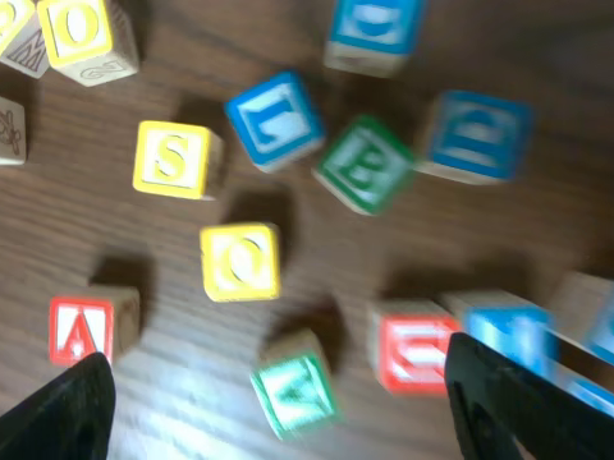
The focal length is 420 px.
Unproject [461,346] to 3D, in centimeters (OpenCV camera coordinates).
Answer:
(3.2, 2.5, 9.1)

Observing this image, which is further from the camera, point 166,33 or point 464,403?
point 166,33

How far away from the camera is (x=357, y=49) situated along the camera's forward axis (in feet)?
0.549

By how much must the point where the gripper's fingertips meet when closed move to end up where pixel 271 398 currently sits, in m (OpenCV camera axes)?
(-0.005, 0.036, 0.079)

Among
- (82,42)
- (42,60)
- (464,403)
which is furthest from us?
(42,60)

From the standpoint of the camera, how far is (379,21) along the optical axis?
0.544 feet

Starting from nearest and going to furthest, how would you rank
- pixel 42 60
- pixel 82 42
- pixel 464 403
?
pixel 464 403, pixel 82 42, pixel 42 60

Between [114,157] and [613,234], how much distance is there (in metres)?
0.237

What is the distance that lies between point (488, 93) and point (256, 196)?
116 millimetres

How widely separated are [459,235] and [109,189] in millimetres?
171

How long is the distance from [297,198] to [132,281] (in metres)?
0.092

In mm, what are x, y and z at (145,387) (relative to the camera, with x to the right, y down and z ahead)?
(-82, 80, 204)

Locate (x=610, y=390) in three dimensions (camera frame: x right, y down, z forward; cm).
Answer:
(13.8, 7.3, 20.3)

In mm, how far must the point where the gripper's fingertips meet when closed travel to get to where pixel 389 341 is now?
89

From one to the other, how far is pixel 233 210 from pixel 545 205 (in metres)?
0.144

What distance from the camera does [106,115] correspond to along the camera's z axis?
197mm

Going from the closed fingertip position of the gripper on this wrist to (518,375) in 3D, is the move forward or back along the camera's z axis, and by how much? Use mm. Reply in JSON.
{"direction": "back", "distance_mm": 19}

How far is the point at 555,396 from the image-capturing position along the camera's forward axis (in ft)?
0.225

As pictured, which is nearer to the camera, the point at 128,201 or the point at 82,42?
the point at 82,42

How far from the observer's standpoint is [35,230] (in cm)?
20.0

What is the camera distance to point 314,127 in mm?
168

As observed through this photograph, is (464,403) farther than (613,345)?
No

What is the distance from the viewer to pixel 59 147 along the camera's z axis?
0.649 ft

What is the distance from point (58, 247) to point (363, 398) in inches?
6.71

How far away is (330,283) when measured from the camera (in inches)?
7.93

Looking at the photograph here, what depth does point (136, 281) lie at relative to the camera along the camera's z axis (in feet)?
0.660

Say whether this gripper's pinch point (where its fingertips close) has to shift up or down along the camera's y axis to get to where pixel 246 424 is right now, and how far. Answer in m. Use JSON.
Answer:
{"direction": "down", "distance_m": 0.063}
